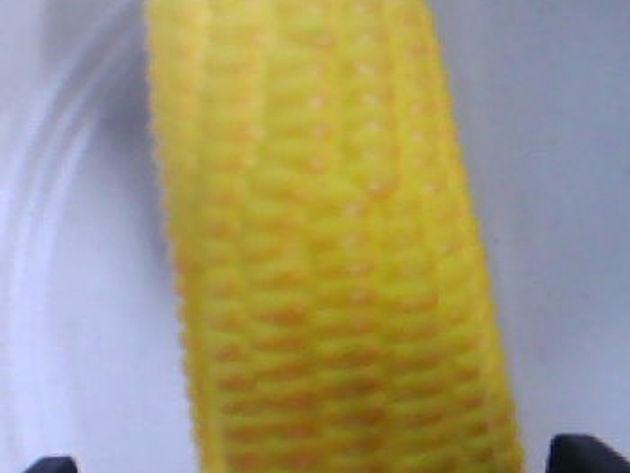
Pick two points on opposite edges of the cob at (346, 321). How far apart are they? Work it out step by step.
Actual size ≈ 4.3 cm
Edge pixels: (183, 346), (493, 299)
Apparent size = √((493 − 183)² + (346 − 299)²) = 314 px
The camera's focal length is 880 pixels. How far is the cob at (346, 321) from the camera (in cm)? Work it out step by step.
Depth = focal length × actual size / apparent size = 880 × 4.3 / 314 = 12.1 cm
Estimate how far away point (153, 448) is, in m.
0.178
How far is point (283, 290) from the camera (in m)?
0.111
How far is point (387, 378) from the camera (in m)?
0.111
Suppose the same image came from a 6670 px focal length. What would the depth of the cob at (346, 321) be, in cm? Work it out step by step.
Depth = focal length × actual size / apparent size = 6670 × 4.3 / 314 = 91.3 cm
